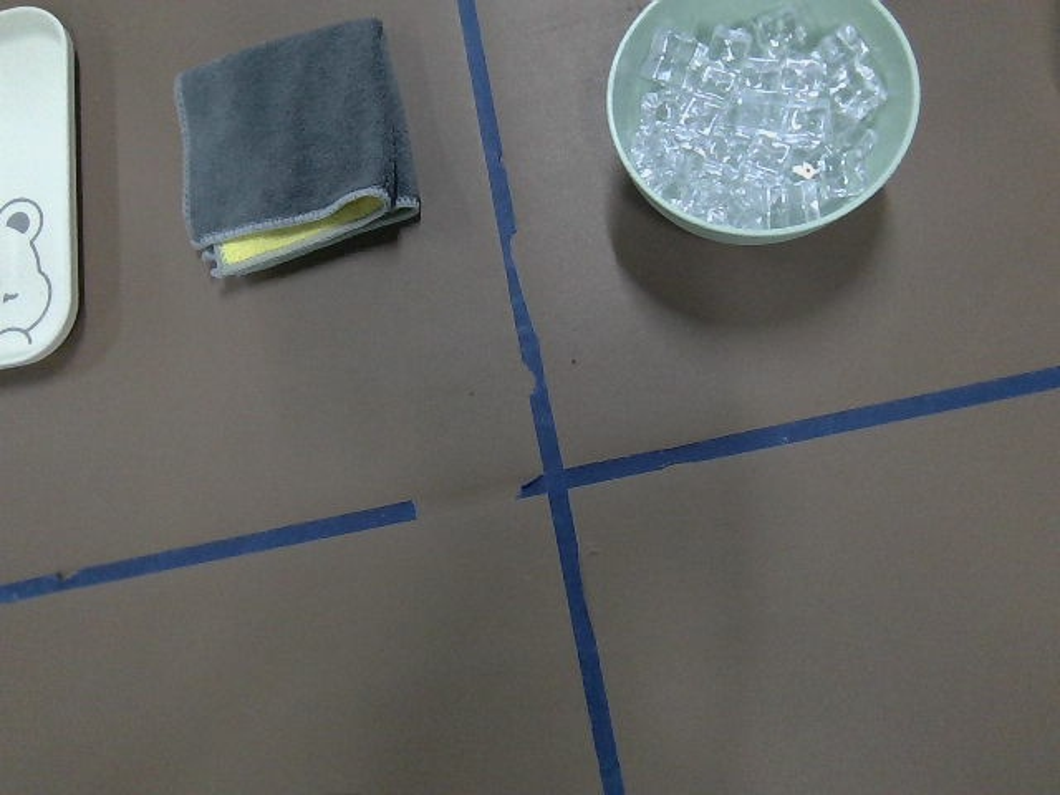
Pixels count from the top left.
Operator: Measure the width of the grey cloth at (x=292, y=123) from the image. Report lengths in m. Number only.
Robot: 0.125
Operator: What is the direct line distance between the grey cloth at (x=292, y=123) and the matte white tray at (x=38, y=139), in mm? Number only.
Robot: 165
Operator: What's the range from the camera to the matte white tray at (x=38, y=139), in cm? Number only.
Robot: 45.0
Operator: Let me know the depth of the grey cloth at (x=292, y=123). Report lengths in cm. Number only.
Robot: 41.5
